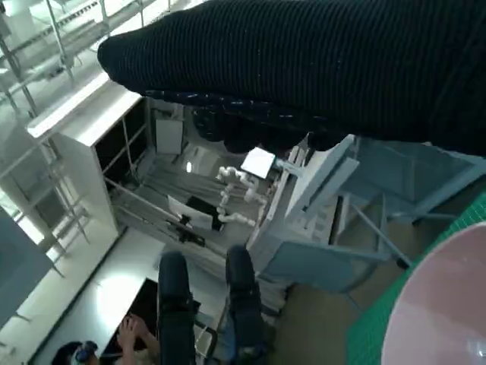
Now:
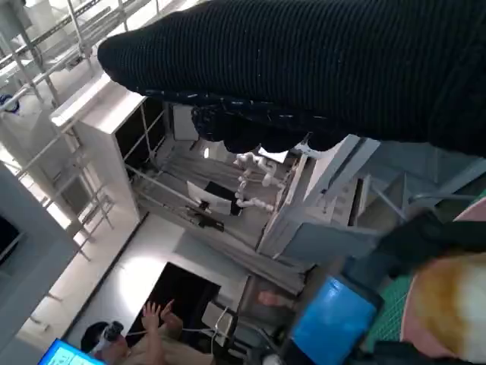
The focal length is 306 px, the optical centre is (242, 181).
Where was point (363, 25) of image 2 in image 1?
on the gripper
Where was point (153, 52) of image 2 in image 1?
on the gripper
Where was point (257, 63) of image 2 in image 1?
moved
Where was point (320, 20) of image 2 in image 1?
on the gripper
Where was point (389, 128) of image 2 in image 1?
on the gripper
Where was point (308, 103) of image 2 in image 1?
on the gripper
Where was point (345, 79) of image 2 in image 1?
on the gripper
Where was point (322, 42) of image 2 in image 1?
on the gripper
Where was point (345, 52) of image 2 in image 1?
on the gripper
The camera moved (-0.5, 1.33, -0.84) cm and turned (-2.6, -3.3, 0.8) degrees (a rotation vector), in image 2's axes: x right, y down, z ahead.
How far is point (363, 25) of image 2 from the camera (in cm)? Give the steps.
In image 1: it moves with the camera, so can't triangulate
Depth by eye ≈ 6.2 cm
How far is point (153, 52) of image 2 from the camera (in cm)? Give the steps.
In image 1: it moves with the camera, so can't triangulate
Depth by eye ≈ 7.8 cm
